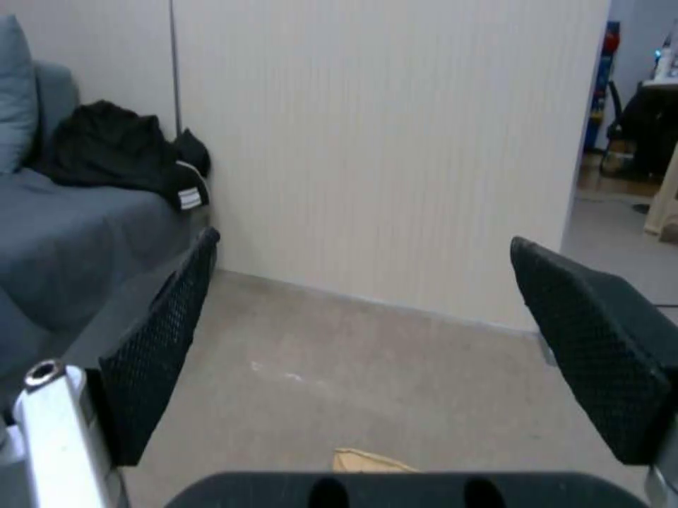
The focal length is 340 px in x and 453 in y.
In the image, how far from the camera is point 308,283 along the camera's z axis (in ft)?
4.090

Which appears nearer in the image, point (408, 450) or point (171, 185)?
point (408, 450)

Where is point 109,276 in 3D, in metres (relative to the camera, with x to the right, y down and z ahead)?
(-0.556, 0.038, 0.829)

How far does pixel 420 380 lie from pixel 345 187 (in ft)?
1.691

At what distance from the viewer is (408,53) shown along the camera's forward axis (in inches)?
39.56

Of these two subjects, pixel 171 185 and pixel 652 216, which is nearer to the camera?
pixel 171 185

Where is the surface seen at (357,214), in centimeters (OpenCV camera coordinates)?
(5.8, -10.0, 114.7)

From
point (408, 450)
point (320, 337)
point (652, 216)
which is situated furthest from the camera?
point (652, 216)

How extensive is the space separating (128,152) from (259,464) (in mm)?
869

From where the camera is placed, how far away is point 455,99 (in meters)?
1.004

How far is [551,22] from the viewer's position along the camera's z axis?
91.0cm

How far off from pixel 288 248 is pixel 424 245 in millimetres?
470

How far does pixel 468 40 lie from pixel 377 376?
28.94 inches

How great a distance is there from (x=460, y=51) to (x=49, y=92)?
1353 millimetres

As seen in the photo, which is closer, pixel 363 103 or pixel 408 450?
pixel 408 450

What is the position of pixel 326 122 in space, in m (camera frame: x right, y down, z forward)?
(-0.043, -0.317, 1.102)

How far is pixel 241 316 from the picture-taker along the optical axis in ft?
3.517

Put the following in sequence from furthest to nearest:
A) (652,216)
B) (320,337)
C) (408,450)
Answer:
(652,216) → (320,337) → (408,450)

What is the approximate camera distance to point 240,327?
1.028 metres

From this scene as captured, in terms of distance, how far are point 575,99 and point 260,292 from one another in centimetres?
104.2

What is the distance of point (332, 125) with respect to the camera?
110.0cm

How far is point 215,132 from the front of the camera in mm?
1196

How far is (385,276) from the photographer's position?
1172 mm
